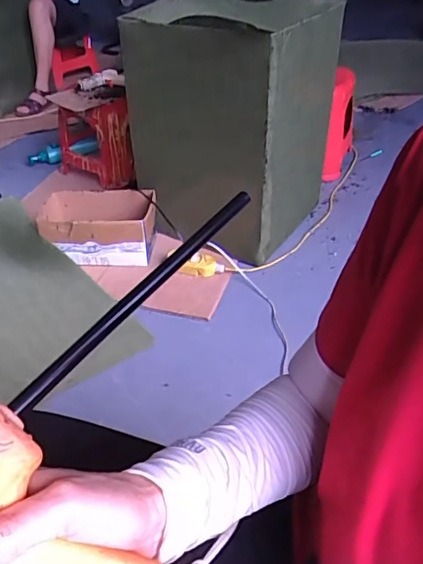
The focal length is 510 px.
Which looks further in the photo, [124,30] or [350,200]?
[350,200]

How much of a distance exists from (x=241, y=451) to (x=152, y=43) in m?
1.02

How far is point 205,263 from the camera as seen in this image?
1.29 m

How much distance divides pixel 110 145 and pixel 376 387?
1444mm

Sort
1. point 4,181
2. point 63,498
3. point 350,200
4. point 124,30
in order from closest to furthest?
point 63,498 → point 124,30 → point 350,200 → point 4,181

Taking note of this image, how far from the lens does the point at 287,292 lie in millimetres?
1276

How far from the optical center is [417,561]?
0.27m

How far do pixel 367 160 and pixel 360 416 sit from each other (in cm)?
159.9

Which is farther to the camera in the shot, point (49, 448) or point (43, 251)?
point (43, 251)

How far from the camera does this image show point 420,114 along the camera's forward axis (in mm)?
2147

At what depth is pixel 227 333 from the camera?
3.856ft

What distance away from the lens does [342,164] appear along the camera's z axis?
174.0 centimetres

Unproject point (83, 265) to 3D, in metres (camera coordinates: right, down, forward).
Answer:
(-0.332, -0.044, 1.320)

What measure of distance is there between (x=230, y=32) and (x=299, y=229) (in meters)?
0.59

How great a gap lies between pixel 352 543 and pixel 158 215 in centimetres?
114.2

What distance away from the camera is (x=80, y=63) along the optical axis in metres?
2.57

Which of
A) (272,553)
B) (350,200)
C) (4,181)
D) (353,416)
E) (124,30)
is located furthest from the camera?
(4,181)

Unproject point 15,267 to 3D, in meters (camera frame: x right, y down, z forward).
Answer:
(-0.505, -0.038, 1.300)

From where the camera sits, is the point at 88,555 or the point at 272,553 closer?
the point at 88,555

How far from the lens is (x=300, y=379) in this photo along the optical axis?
434 millimetres

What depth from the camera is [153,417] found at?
0.97 metres

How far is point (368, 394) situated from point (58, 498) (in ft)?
0.62

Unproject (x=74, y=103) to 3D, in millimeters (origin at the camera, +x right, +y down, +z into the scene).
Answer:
(-412, -536, 1515)
